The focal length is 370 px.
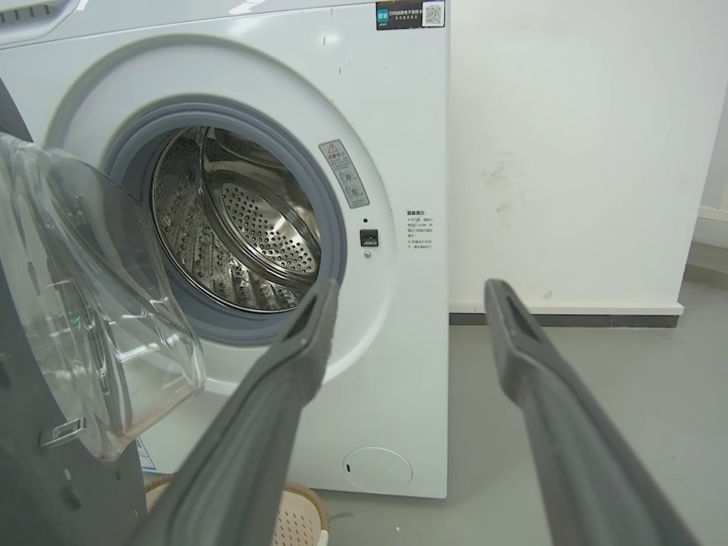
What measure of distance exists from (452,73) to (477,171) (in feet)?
0.794

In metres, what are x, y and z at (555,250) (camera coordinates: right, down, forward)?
(0.528, -0.062, 0.992)

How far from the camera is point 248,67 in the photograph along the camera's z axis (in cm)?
42.1

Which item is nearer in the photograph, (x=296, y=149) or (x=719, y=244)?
(x=296, y=149)

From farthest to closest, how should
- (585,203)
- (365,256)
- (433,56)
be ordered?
(585,203) > (365,256) > (433,56)

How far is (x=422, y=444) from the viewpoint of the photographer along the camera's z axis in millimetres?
576

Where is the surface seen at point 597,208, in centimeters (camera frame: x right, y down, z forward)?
(61.5, -17.1, 92.8)

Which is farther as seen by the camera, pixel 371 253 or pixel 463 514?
pixel 463 514

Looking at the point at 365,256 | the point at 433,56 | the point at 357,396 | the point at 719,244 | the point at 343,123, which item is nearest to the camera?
the point at 433,56

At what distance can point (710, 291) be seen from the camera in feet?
3.803

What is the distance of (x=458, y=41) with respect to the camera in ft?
2.749

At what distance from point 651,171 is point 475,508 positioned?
0.886 metres

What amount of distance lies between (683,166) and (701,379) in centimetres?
53.1

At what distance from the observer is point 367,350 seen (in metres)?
0.520

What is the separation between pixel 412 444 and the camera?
0.579 m

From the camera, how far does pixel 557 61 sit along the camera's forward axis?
2.700 feet

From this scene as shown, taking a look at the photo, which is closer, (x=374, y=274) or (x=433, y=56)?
(x=433, y=56)

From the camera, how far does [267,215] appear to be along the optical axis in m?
0.905

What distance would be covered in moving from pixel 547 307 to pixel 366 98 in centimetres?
89.5

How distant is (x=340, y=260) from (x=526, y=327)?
41.1cm

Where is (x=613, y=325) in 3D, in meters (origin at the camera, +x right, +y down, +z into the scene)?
(0.731, 0.156, 1.033)

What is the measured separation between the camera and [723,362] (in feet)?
2.808

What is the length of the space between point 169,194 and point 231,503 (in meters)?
0.833
